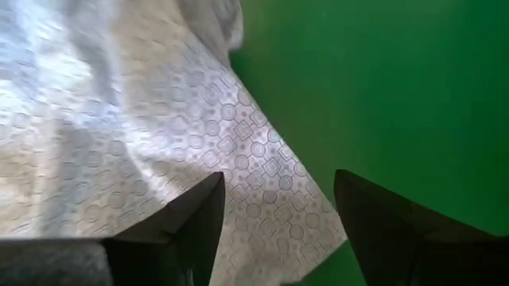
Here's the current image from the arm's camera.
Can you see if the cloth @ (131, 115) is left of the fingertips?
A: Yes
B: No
A: Yes
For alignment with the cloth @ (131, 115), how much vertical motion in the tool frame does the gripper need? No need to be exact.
up: 2 cm
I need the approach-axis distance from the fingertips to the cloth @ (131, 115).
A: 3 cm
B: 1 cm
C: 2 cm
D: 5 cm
D: 5 cm
